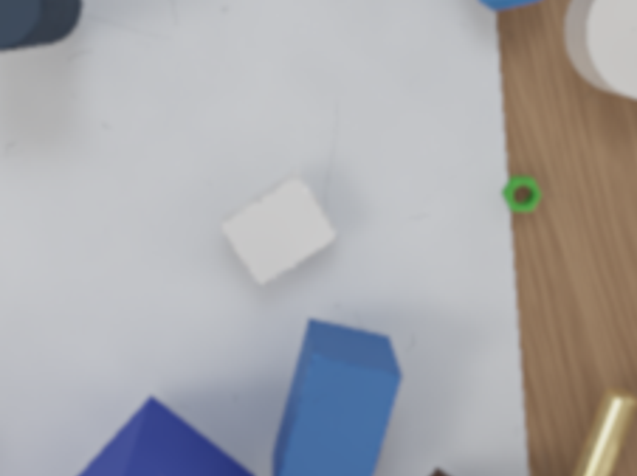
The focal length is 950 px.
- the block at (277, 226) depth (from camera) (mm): 263
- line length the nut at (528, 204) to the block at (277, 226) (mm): 73
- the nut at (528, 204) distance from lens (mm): 274
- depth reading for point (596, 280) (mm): 287
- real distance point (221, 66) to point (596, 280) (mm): 129
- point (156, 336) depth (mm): 284
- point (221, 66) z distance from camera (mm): 266
